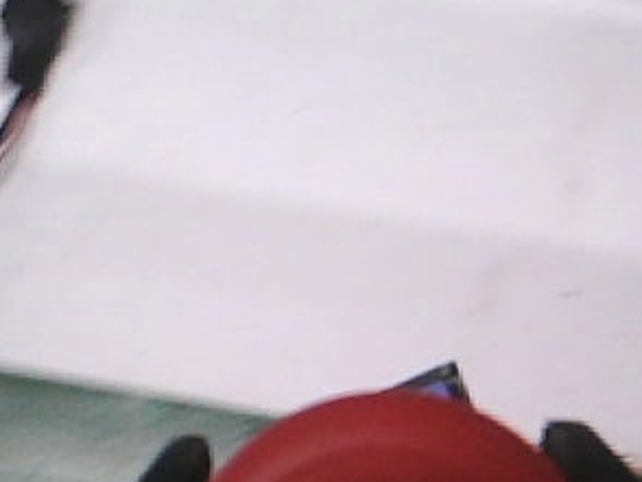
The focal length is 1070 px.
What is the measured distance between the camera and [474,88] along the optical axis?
1.133 feet

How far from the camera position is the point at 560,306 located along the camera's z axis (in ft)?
1.050

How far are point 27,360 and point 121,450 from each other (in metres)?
0.094

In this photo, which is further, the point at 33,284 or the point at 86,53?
the point at 86,53

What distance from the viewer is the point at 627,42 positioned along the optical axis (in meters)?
0.342

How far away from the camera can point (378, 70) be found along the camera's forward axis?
0.352m

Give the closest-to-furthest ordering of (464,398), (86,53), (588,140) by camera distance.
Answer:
(464,398)
(588,140)
(86,53)

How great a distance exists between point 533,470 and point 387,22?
284mm

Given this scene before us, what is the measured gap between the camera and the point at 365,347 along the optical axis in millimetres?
325

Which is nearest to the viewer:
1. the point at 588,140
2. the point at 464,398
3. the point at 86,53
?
the point at 464,398

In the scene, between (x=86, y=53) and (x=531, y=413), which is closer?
(x=531, y=413)

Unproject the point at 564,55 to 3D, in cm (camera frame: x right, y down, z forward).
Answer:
(7.9, -6.0, 34.4)

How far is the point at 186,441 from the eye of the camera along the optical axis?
0.368 ft

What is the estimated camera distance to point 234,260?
339 millimetres

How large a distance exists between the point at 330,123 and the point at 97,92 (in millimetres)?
80

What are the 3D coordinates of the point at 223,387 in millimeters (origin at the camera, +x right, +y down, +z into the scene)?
(-29, 44, 327)

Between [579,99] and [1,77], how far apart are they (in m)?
0.192

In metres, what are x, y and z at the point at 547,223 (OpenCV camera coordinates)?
(0.070, -0.005, 0.329)

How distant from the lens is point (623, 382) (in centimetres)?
31.0

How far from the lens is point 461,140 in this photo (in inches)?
13.42

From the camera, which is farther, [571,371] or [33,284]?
[33,284]

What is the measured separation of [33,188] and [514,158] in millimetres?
156

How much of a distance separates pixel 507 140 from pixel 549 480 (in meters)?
0.259
